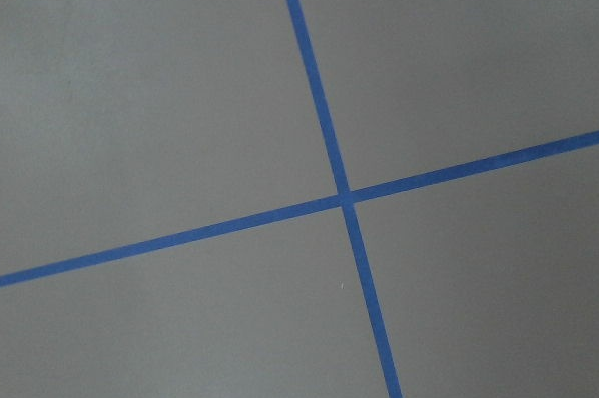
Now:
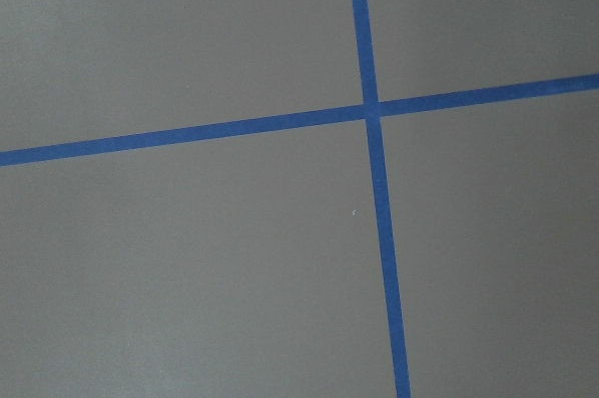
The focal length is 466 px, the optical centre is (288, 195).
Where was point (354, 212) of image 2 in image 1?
[341, 285]
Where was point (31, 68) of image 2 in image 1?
[74, 194]
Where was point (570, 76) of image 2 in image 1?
[513, 150]
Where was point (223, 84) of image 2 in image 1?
[222, 190]
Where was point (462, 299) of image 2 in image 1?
[447, 354]
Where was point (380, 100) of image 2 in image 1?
[351, 190]
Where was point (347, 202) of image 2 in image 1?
[334, 277]
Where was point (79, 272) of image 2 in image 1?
[122, 355]
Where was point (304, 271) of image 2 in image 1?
[305, 340]
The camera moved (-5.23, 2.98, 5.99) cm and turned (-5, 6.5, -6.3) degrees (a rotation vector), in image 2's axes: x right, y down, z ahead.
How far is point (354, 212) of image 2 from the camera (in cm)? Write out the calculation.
Match in image 1: (341, 285)
Lens distortion: small
Without the rotation = (341, 285) rotated by (5, -6.5, 6.3) degrees = (280, 245)
Shift in x = 280 - 354 = -74 px
Pixels from centre = 280 - 288 = -8 px
Depth = (focal length · move right - pixels from centre · move ahead) / shift = (466 · (-5.23) - (-8) · 5.99) / (-74) = (-2437.18 - (-47.92)) / (-74) = -2389.26 / (-74) = 32.3 cm
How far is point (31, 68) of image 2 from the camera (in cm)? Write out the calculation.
Match in image 1: (74, 194)
Lens distortion: small
Without the rotation = (74, 194) rotated by (5, -6.5, 6.3) degrees = (8, 124)
Shift in y = 124 - 68 = 56 px
Pixels from centre = 124 - 195 = -71 px
Depth = (focal length · move down - pixels from centre · move ahead) / shift = (466 · 2.98 - (-71) · 5.99) / 56 = (1388.68 - (-425.29)) / 56 = 1813.97 / 56 = 32.4 cm
